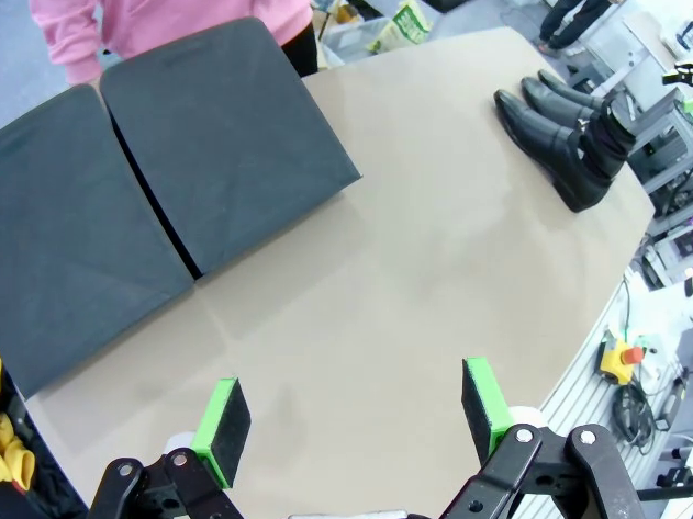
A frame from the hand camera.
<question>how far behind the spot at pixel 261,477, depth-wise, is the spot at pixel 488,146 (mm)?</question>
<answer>by 266 millimeters</answer>
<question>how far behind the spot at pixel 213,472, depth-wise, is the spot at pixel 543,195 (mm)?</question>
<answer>by 542 millimeters</answer>
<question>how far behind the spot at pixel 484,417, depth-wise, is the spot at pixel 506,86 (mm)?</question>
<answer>by 624 millimeters</answer>
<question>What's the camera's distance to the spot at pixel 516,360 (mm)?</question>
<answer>Estimated at 510 millimeters.</answer>
